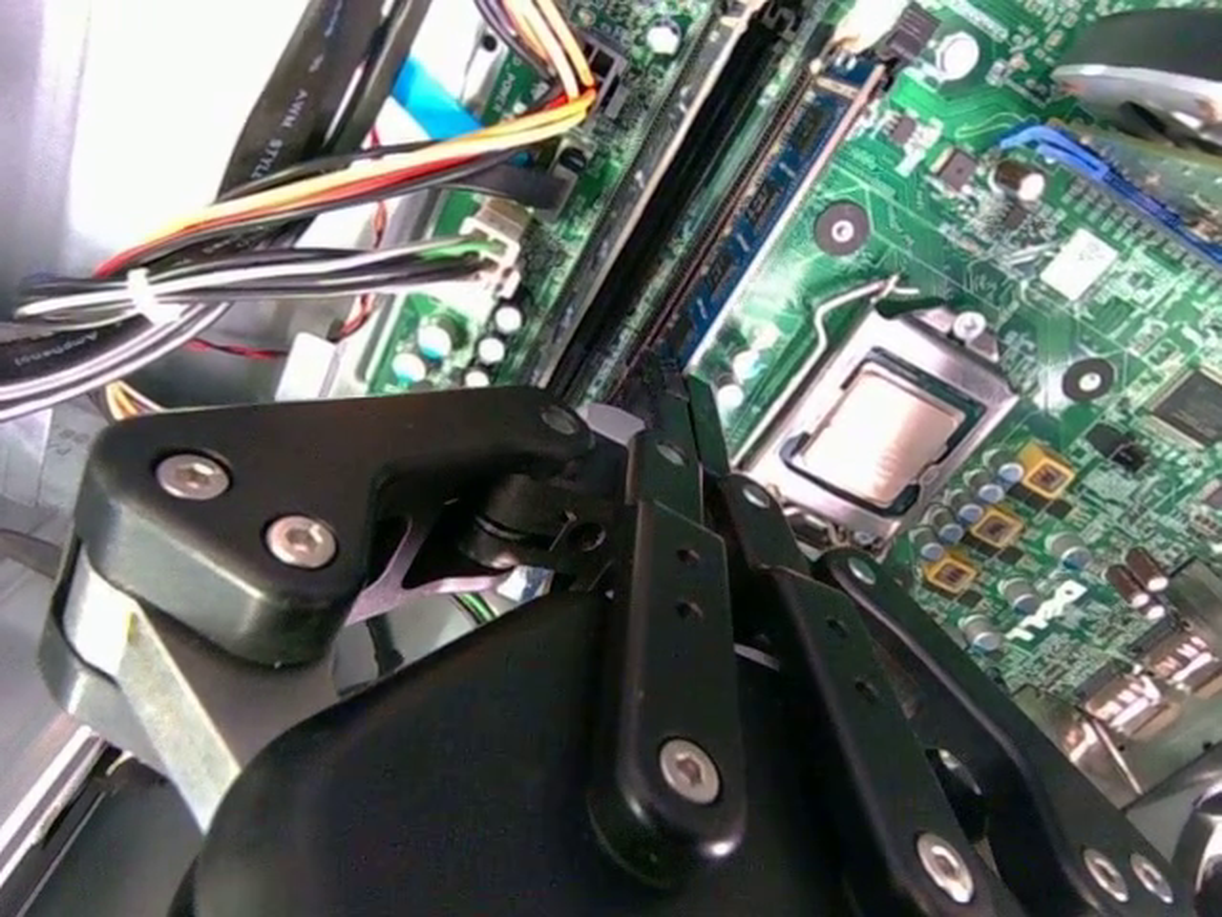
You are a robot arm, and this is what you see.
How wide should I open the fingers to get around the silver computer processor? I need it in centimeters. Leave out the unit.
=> 5.6
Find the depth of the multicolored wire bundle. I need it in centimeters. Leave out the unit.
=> 12.3
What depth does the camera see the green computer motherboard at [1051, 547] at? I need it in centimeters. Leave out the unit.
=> 20.9
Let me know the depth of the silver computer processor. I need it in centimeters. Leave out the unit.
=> 18.9
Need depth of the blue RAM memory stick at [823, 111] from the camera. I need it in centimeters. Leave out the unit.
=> 15.1
